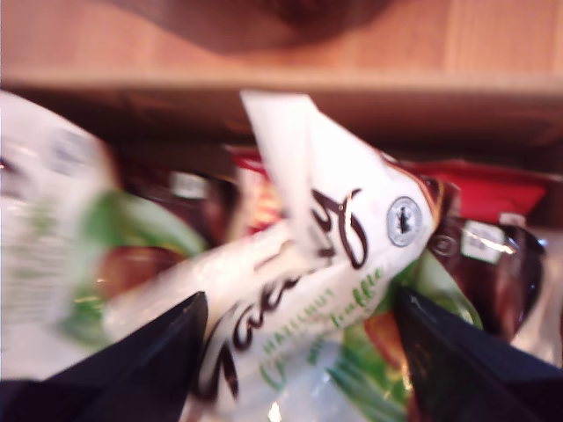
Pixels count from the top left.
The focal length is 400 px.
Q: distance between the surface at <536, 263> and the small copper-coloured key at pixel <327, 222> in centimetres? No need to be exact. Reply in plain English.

The camera can't see the small copper-coloured key from here.

What's the distance between the surface at <133, 111> and the surface at <154, 156> in centimetres? No need to be exact. Reply in plain English.

Close to 4 cm.

